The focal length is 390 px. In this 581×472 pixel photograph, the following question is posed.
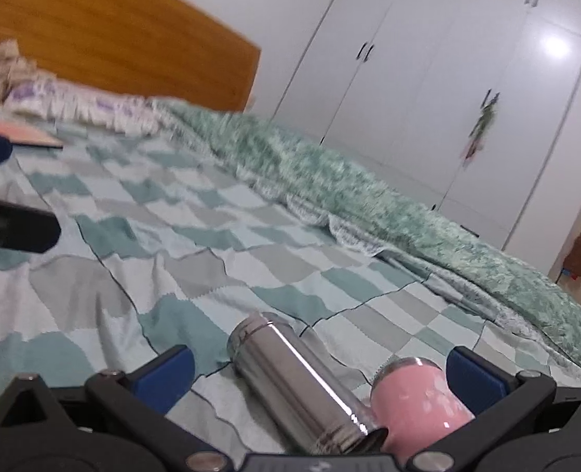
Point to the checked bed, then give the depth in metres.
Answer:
[197, 246], 0.552 metres

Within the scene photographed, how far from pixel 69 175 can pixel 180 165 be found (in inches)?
15.44

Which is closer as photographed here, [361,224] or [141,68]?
[361,224]

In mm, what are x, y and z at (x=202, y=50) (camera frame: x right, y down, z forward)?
(-457, -931, 1752)

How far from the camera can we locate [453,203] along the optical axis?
2017mm

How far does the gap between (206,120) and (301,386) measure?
48.93 inches

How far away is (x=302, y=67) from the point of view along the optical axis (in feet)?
8.143

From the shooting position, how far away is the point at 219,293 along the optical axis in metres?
0.449

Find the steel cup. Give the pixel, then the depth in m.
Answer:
[300, 392], 0.270 m

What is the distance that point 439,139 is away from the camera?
204.8 centimetres

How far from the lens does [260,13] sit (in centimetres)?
198.5

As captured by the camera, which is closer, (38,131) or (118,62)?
(38,131)

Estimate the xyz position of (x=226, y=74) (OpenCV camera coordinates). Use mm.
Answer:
(-364, -884, 1970)

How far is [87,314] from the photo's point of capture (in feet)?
1.004

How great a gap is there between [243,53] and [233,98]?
0.267 metres

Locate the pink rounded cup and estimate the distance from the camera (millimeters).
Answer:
[417, 394], 284 millimeters

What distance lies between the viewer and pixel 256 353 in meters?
0.308

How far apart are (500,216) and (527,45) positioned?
106.4cm

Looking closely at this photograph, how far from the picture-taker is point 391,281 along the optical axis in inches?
32.15

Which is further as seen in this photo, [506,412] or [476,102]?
[476,102]
